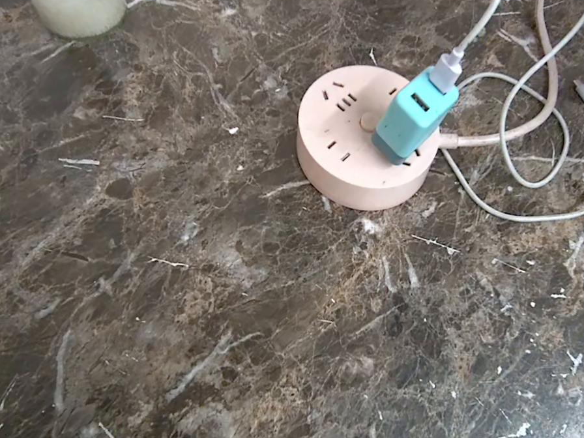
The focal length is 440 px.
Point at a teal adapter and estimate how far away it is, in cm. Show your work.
Location: (416, 112)
Edge pixels: (379, 149), (439, 89)
Size in pixels = sqrt((439 - 379)^2 + (149 - 89)^2) = 85 px
Physical size ≈ 5.1 cm
Depth = focal length * physical size / size in pixels = 440 * 5.1 / 85 = 26.4 cm
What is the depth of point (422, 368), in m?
0.271
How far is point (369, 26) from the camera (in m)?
0.388
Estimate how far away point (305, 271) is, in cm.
28.7
